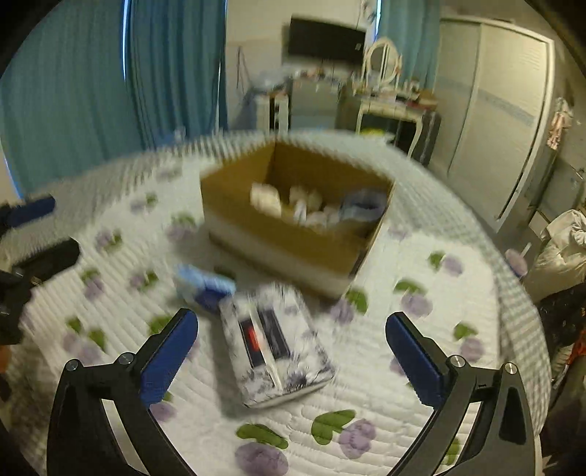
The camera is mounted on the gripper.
Where along the depth axis is the spot at pixel (425, 374), counting from the camera?
2.4 inches
Judging from the image, how far is the spot at pixel (162, 322) from the spot at pixel (378, 174)?
14.6 inches
How far does the spot at pixel (378, 174) lie from the point of view of this shot?
12.8 inches
What is the distance between the camera and the spot at pixel (290, 234)?
9.0 inches
Which one is closer to the lens, the spot at pixel (162, 322) or the spot at pixel (313, 412), in this image?
the spot at pixel (313, 412)
Say the depth of the spot at pixel (236, 222).
10.1 inches
Depth of the spot at pixel (207, 144) from the viewer?
21.3 inches
